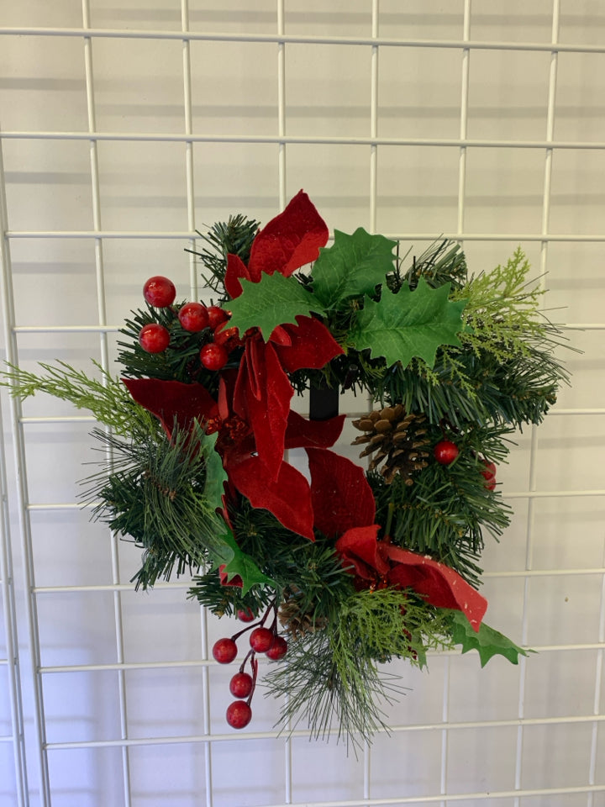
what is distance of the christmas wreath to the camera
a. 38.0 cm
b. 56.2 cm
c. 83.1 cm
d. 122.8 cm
a
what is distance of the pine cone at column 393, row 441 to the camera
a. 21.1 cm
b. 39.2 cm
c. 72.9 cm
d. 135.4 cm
b
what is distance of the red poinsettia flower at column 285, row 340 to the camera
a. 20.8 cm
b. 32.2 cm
b
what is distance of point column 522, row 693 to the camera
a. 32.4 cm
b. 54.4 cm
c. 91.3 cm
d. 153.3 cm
b
